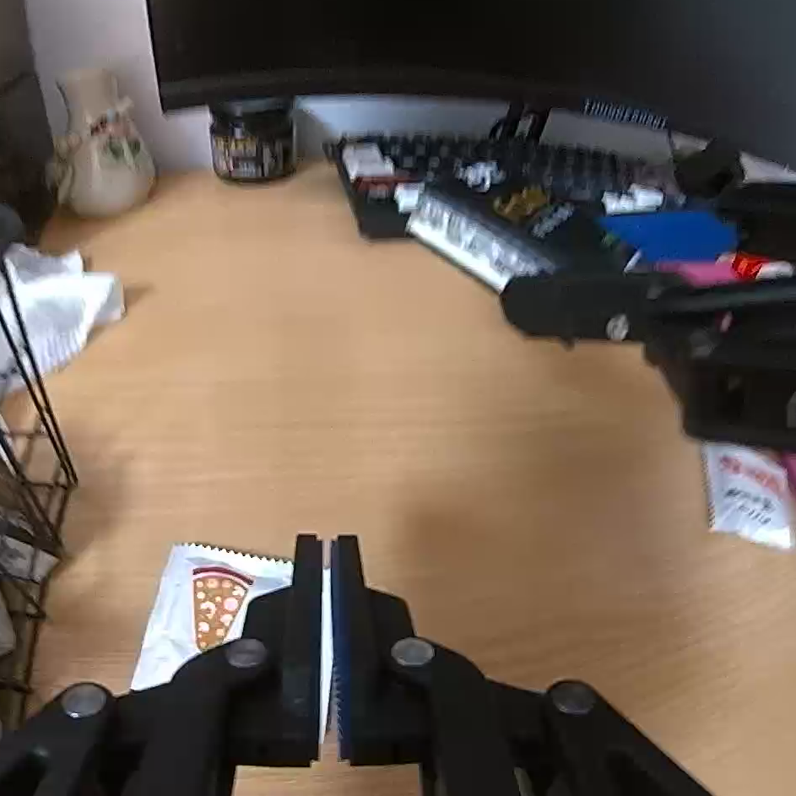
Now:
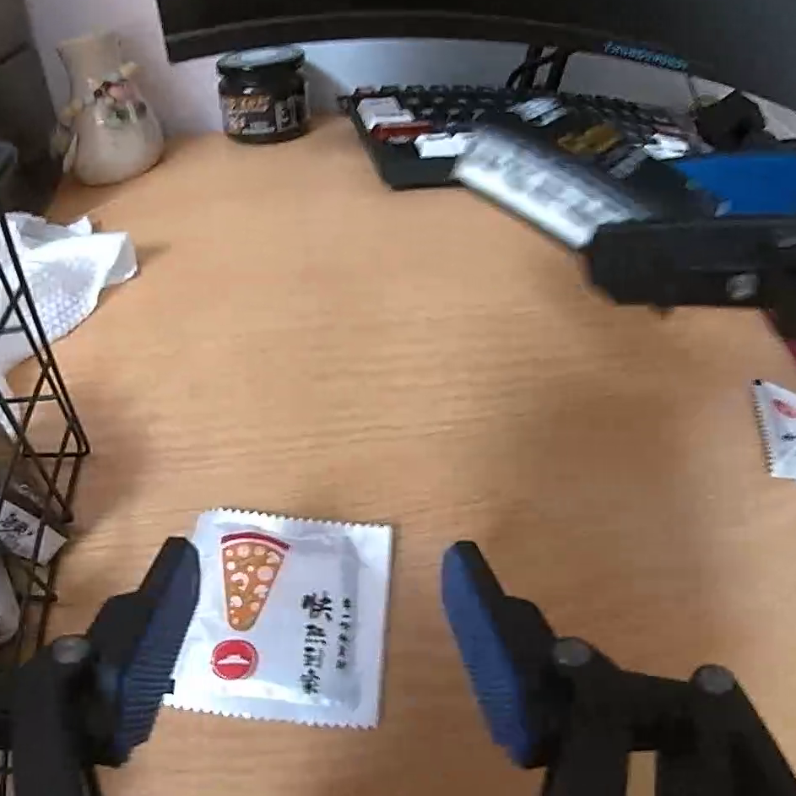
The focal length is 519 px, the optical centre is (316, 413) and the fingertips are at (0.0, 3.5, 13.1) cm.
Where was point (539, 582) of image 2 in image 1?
[488, 622]
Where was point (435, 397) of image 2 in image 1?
[397, 444]
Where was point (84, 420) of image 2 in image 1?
[73, 456]
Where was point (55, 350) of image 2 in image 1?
[48, 392]
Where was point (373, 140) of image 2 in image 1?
[355, 191]
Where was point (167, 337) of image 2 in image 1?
[150, 377]
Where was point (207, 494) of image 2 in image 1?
[182, 529]
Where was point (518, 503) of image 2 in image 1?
[472, 549]
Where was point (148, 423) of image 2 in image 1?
[130, 460]
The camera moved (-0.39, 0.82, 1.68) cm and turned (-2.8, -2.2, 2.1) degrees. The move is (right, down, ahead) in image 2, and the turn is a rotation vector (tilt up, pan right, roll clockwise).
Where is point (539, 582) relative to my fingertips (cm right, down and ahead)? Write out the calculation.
Same point in image 1: (488, 622)
Lens distortion: too large to triangulate
Depth by eye: about 14.4 cm
Right of the camera: about 6.9 cm
Down from the camera: about 5.2 cm
From the fingertips = (right, down, depth) - fingertips = (6.9, 5.2, 14.4) - (0.0, 3.5, 13.1) = (6.9, 1.7, 1.3) cm
Would the fingertips close on that exact spot? no
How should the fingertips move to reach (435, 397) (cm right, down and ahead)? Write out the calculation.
Same point in image 1: (397, 444)
Lens distortion: too large to triangulate
Depth by eye: about 19.0 cm
Right of the camera = (x - centre x) * depth / focal length = (435 - 316) * 19.0 / 519 = 4.4 cm
Down from the camera = (y - centre y) * depth / focal length = (397 - 413) * 19.0 / 519 = -0.6 cm
From the fingertips = (right, down, depth) - fingertips = (4.4, -0.6, 19.0) - (0.0, 3.5, 13.1) = (4.4, -4.1, 5.9) cm
Would the fingertips close on that exact spot? no
